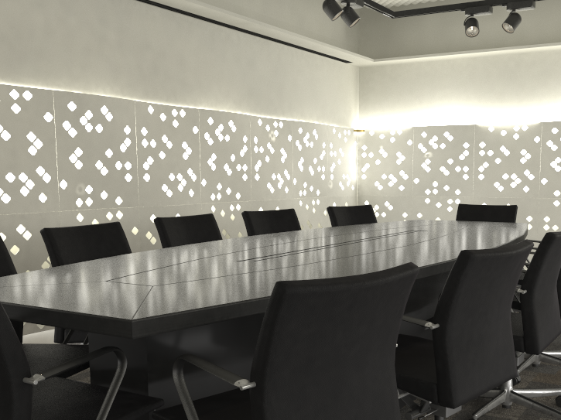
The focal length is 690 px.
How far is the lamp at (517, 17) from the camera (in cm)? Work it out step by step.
Endpoints: (533, 0), (505, 31)
Actual span: about 27.3 cm
Span in the image = sqrt((533 - 505)^2 + (31 - 0)^2) = 42 px
Distance = focal length * actual span / span in the image = 690 * 27.3 / 42 = 448.5 cm
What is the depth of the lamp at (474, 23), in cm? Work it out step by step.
Endpoints: (475, 6), (475, 36)
Actual span: about 20.1 cm
Span in the image = 36 - 6 = 30 px
Distance = focal length * actual span / span in the image = 690 * 20.1 / 30 = 462.3 cm
